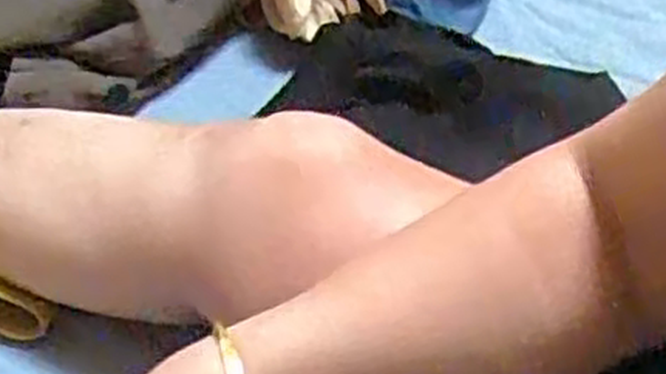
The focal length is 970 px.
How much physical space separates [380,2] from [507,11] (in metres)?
0.120

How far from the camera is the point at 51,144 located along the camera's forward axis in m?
0.567

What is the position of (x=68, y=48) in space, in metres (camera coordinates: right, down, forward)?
(-0.183, -0.096, 0.664)

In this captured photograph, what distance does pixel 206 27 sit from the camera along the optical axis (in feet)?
2.341

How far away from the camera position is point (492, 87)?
77.0cm

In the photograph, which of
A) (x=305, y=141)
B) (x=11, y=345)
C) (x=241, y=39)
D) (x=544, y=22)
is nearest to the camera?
(x=305, y=141)

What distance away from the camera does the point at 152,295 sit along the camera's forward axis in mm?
540

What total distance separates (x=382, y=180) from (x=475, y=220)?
92 millimetres

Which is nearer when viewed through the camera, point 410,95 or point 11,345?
point 11,345

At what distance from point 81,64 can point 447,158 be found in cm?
28.9

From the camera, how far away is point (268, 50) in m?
0.734

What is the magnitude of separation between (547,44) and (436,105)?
111 mm

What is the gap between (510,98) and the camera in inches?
30.41

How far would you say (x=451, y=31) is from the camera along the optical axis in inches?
30.50

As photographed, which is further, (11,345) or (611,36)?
(611,36)

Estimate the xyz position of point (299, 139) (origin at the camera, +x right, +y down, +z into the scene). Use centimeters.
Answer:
(-1.8, -2.4, 49.8)

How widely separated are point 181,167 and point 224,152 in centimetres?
2.9

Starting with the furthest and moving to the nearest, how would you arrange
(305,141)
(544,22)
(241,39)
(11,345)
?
(544,22), (241,39), (11,345), (305,141)

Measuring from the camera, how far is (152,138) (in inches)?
21.61

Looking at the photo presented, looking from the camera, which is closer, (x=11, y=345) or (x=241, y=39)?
(x=11, y=345)

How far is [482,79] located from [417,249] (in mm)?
377

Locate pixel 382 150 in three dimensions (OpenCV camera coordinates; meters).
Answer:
(0.025, -0.019, 0.507)

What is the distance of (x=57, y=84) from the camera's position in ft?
2.194
